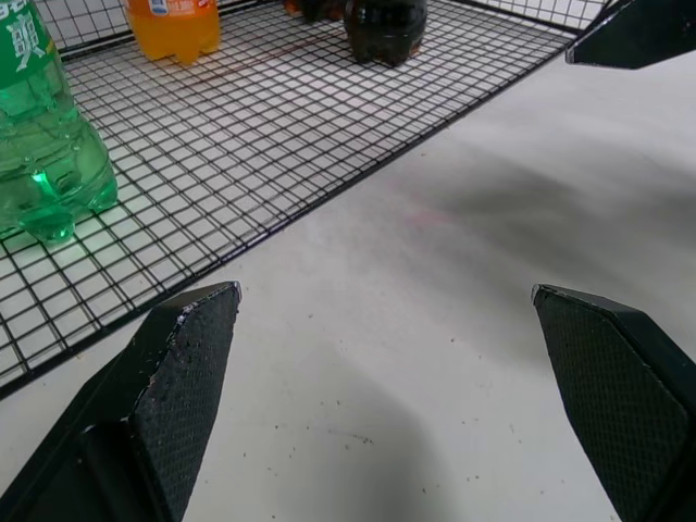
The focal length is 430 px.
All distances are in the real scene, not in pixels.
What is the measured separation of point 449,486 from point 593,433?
0.06 meters

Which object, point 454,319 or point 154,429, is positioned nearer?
point 154,429

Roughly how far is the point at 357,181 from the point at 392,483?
15.4 centimetres

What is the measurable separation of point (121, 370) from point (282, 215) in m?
0.16

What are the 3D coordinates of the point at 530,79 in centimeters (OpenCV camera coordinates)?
(13.5, -13.6, 31.4)

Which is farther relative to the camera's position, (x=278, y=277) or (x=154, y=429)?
(x=278, y=277)

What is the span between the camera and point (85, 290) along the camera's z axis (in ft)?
0.62

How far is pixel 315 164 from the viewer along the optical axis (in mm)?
249

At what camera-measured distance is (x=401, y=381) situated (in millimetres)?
151

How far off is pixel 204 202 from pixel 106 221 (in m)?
0.05

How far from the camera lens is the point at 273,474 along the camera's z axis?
13.1cm

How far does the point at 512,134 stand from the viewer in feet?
0.86

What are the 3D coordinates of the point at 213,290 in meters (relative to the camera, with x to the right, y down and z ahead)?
(-0.029, 0.006, 0.091)

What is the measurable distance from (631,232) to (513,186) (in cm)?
5.9

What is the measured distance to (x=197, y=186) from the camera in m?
0.24

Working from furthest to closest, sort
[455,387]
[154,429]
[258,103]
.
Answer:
1. [258,103]
2. [455,387]
3. [154,429]

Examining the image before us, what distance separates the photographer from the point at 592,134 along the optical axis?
26.1 cm

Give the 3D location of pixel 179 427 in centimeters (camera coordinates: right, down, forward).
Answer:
(-2.7, 2.7, 6.9)

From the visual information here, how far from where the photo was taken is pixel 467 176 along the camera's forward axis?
9.19 inches

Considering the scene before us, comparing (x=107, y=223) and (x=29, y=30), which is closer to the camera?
(x=29, y=30)

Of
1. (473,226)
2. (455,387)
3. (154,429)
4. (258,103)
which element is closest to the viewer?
(154,429)

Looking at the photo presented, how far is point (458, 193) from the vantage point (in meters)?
0.22
